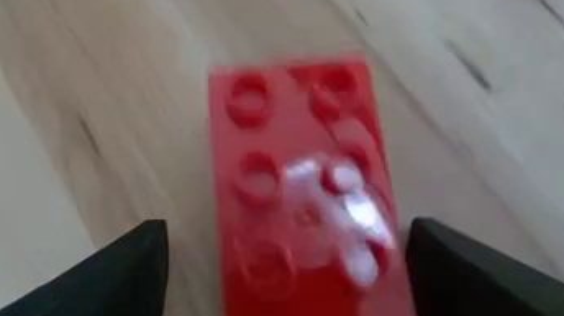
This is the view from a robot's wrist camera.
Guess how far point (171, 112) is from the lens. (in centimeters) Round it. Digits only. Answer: 12
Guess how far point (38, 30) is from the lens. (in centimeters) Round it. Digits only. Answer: 13
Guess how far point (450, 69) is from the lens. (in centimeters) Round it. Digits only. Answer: 13
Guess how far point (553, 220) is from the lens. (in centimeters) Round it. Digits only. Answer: 12
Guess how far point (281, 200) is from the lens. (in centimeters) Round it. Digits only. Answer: 10
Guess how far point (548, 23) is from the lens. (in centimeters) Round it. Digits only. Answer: 13
